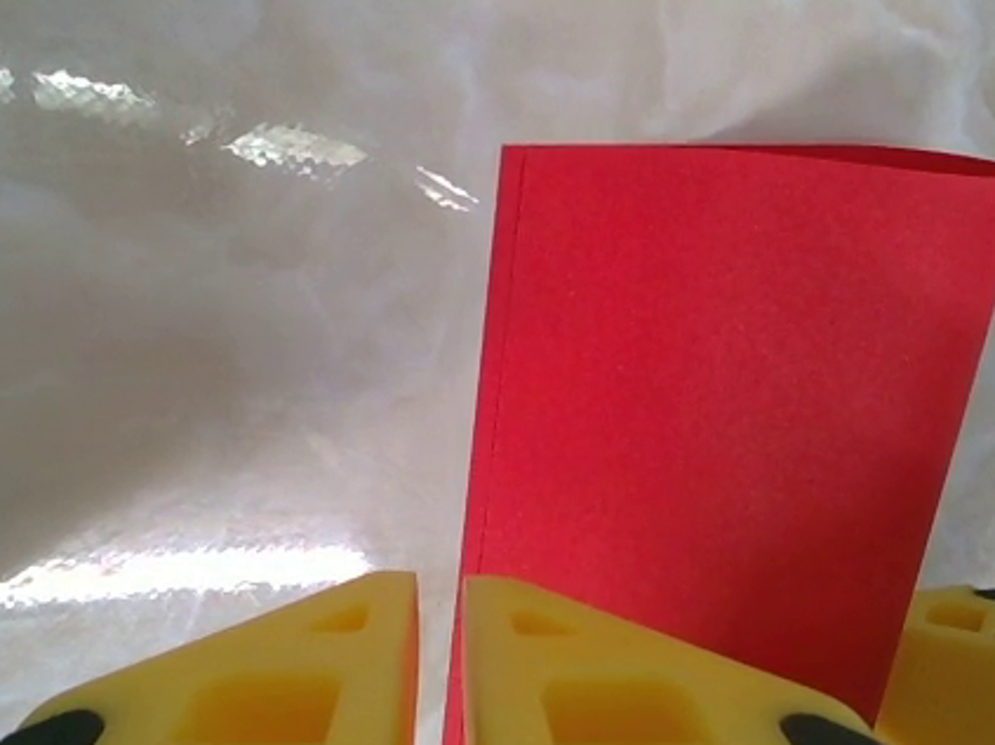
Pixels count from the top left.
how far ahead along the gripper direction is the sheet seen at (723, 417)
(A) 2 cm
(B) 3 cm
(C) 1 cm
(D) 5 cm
(D)
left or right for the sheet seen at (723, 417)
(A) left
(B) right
(B)
